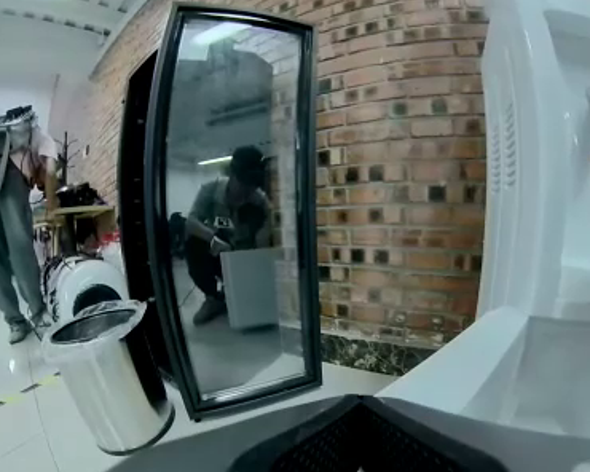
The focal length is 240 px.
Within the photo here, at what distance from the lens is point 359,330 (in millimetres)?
717

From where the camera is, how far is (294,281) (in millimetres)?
624

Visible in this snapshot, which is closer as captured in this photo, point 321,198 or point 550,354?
point 550,354

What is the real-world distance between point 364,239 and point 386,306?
216mm

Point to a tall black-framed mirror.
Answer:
(238, 222)

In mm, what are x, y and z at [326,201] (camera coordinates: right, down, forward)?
(94, -108, 754)

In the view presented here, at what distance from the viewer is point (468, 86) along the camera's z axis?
492 mm

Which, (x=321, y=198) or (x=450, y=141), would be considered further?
(x=321, y=198)

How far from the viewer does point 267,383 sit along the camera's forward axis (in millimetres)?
605

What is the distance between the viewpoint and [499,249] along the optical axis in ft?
0.90

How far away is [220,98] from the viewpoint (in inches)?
21.79

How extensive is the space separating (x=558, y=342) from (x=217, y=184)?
0.67 meters

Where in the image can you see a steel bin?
(110, 373)

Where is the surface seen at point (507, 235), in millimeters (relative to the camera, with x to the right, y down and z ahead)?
(278, -12, 243)

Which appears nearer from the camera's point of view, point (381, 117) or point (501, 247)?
point (501, 247)

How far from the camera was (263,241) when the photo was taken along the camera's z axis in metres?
0.61

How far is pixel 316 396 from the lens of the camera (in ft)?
1.96

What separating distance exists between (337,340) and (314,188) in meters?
0.50

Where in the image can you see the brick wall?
(389, 110)

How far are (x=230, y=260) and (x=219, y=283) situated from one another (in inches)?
2.30
